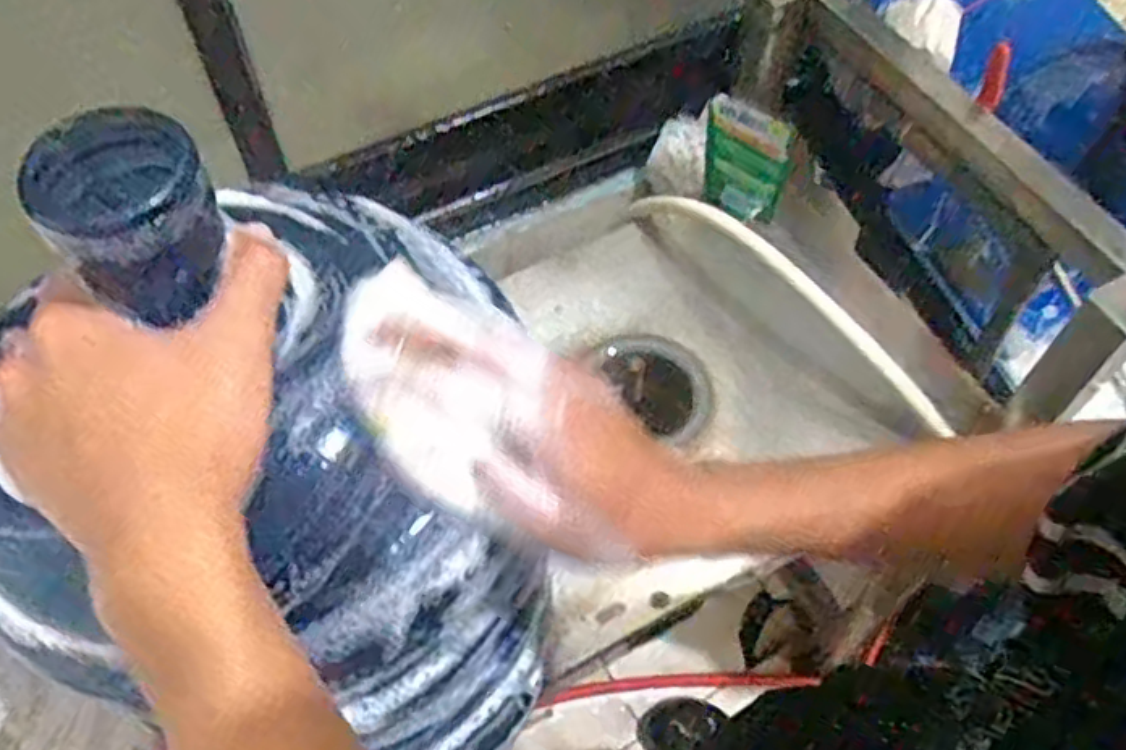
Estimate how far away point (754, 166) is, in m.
0.883
